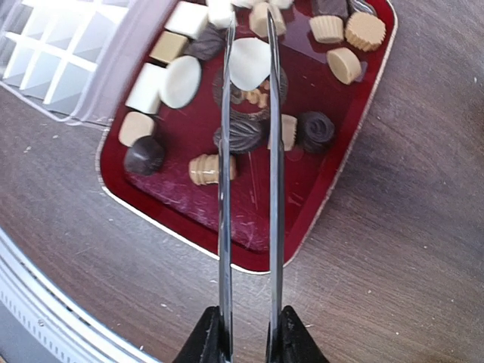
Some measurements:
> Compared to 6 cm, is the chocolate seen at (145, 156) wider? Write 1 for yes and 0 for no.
0
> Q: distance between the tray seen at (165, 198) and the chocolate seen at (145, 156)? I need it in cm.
4.2
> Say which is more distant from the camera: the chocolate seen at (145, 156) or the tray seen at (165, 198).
tray
